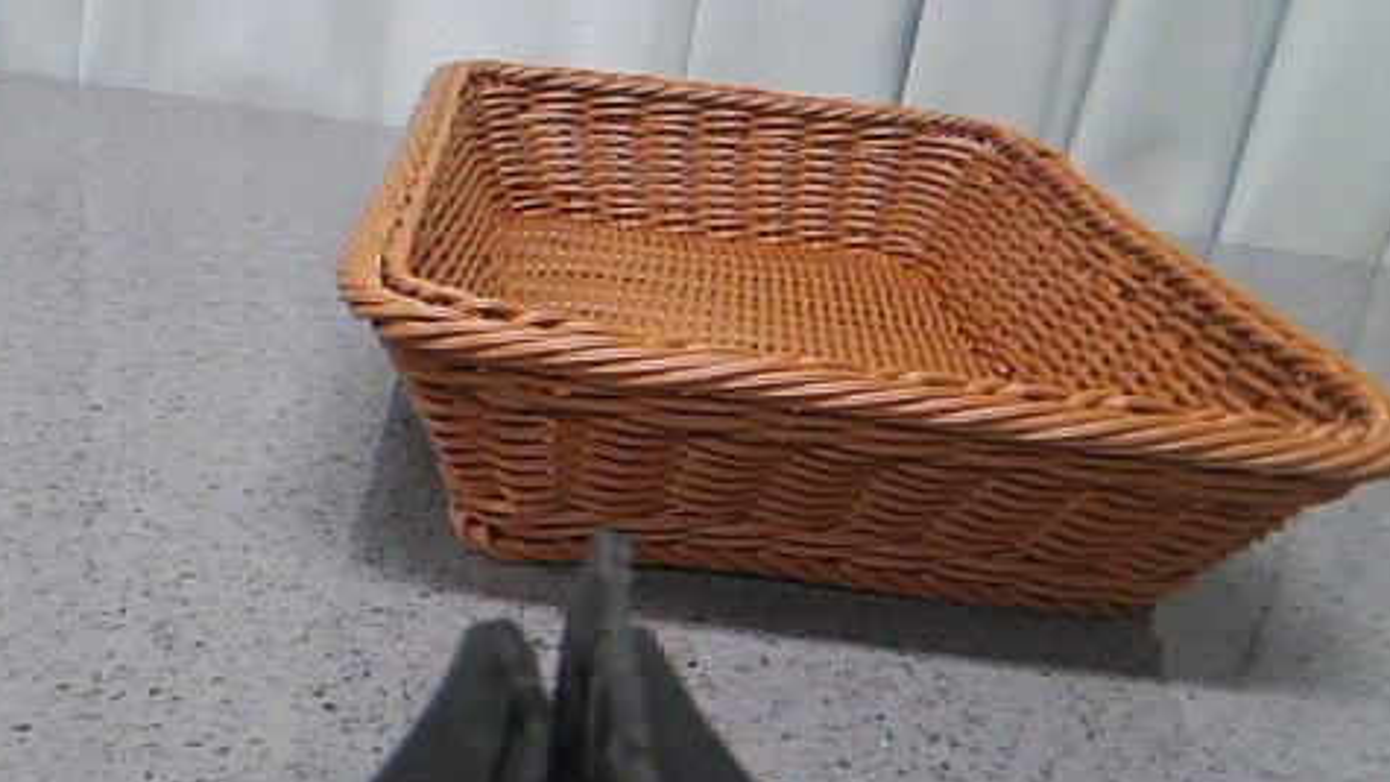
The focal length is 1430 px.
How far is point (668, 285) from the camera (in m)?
0.53
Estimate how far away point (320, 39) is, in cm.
75.8
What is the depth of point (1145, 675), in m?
0.33
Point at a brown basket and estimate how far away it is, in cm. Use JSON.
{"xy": [841, 414], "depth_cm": 29.3}
